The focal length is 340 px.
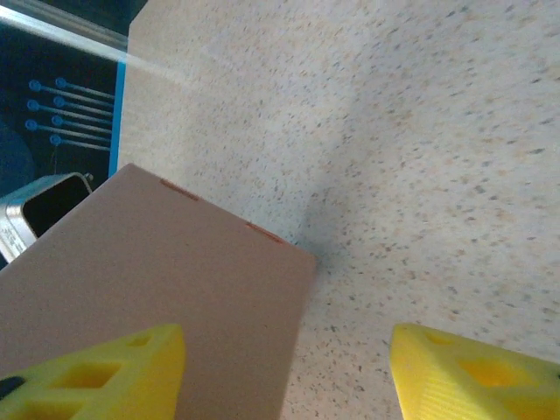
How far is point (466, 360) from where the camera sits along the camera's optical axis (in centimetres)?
7.1

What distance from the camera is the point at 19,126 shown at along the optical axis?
24.04 inches

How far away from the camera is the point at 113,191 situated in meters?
0.15

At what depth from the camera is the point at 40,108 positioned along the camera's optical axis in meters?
0.63

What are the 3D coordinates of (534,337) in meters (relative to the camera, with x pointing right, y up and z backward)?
(0.109, -0.053, -0.146)

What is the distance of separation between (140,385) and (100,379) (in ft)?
0.04

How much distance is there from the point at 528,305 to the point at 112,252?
17.6cm

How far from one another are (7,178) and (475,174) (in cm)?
72.4

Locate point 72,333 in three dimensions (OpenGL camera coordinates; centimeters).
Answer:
(-6.7, -3.8, -10.8)

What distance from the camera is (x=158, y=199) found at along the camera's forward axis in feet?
0.51

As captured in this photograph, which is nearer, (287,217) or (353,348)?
(353,348)

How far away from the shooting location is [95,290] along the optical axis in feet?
0.39

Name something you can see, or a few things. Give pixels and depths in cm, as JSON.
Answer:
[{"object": "flat box panel", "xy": [167, 263], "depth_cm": 13.8}]

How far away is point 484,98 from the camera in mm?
168

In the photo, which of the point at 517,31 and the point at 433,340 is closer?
the point at 433,340

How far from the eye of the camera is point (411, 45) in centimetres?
20.1

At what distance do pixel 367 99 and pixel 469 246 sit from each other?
11.1 centimetres

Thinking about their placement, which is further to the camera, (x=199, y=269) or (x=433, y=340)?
(x=199, y=269)
